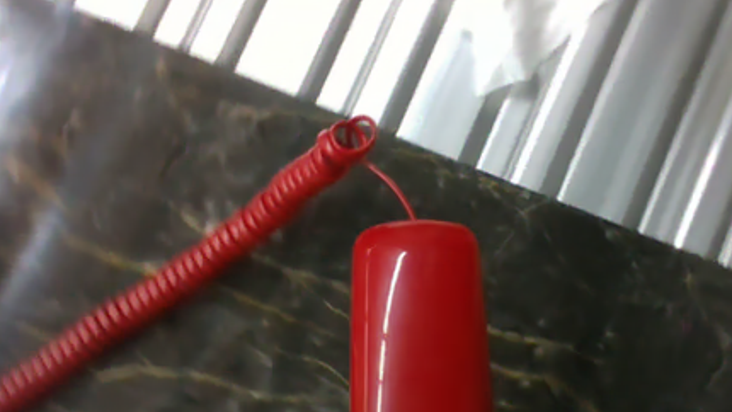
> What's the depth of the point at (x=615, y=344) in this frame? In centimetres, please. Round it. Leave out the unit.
33
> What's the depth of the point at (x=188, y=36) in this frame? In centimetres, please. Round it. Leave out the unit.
36
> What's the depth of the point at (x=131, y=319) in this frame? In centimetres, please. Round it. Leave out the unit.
34
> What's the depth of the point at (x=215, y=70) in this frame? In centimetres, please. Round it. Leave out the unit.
36
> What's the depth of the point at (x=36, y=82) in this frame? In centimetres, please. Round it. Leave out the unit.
36
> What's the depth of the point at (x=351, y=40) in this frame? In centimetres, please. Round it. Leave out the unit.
36
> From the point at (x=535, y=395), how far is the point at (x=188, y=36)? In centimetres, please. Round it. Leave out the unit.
22
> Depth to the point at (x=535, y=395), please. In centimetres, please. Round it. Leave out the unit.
33
